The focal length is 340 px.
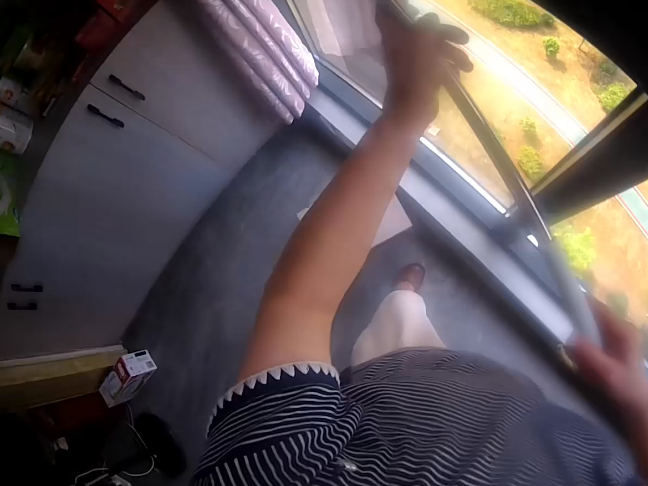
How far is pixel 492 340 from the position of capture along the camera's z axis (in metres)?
1.112

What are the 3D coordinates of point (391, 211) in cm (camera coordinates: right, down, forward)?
(18.9, -8.9, 95.4)

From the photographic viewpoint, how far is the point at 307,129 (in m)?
1.393

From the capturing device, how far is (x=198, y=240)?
1.432 metres

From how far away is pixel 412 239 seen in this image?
3.854ft

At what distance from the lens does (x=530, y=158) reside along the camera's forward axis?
8.528 m

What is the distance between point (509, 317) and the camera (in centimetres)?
109.5

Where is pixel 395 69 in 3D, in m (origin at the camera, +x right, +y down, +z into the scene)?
(0.054, -0.146, 0.256)

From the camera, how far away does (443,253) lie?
1.156m

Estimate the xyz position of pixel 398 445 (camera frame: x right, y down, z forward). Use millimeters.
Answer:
(40, 129, 185)

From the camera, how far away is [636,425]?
0.625ft

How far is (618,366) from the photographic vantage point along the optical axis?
19.8 cm
